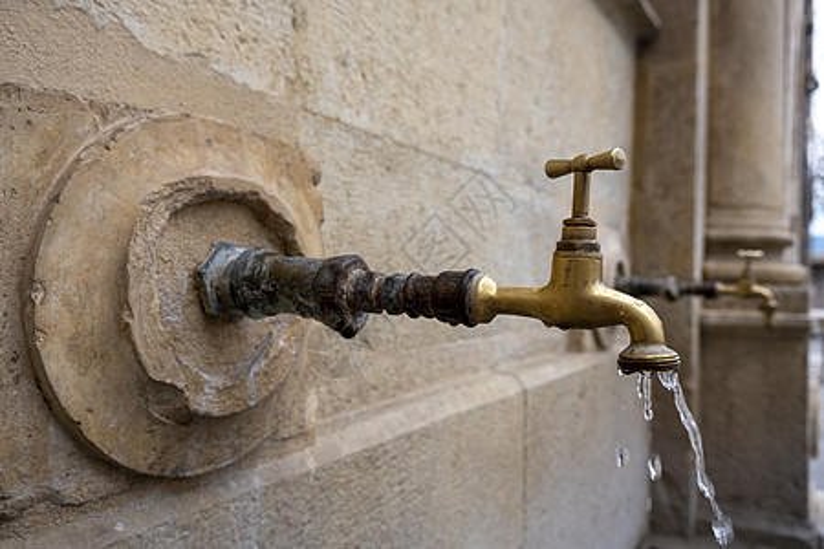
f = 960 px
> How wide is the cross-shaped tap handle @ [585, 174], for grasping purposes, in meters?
0.047 meters
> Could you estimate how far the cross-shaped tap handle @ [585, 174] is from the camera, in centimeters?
60.2 centimeters
